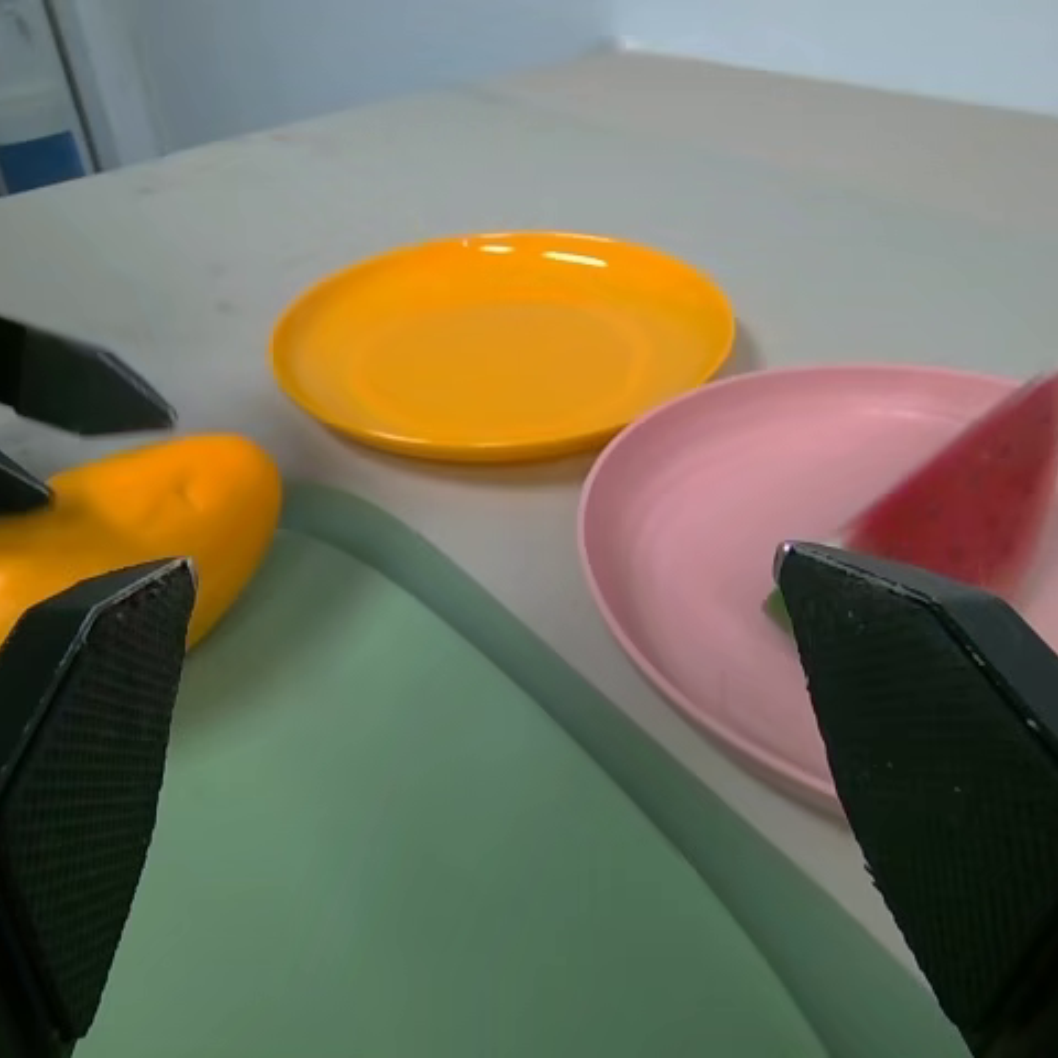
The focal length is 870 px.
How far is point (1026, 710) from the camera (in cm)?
6.4
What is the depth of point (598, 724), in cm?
22.5
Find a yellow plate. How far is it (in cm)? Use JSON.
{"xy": [481, 347], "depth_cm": 39.0}
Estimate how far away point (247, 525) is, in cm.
23.5
